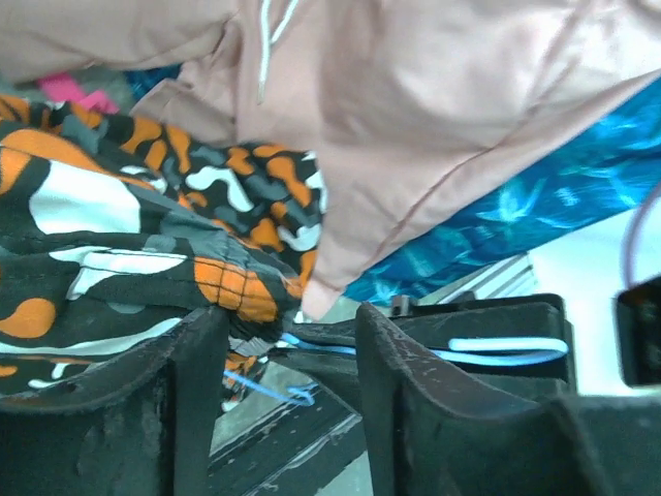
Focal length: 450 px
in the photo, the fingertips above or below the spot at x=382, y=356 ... above
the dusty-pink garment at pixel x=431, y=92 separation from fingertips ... 10 inches
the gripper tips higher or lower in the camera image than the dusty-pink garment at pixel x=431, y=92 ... lower
